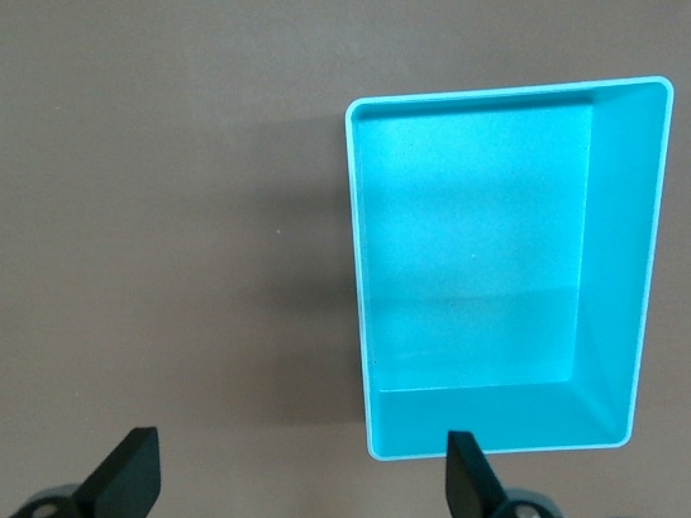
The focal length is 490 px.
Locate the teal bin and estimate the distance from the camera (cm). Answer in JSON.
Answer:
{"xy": [362, 276], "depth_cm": 42.1}

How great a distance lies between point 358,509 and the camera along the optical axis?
59.2cm

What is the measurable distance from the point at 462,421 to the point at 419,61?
0.350 m

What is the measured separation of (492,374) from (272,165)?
32.4 cm

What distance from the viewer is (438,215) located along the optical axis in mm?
486

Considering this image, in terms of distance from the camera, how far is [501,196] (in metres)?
0.480

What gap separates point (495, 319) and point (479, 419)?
4.10 inches

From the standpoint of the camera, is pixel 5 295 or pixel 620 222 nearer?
pixel 620 222

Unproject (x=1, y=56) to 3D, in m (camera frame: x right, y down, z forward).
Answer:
(-0.316, -0.186, 0.445)

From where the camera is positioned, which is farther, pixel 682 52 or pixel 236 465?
pixel 236 465

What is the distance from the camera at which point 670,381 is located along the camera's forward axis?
1.766 feet

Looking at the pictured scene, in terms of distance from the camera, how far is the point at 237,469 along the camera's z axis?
575mm

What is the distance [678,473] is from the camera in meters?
0.574

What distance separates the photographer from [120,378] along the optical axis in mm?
540

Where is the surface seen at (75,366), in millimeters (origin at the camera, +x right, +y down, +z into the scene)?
(-301, 120, 536)

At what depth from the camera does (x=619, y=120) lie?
16.43 inches

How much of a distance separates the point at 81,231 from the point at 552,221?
47.3 cm

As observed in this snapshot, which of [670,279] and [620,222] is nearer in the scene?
[620,222]
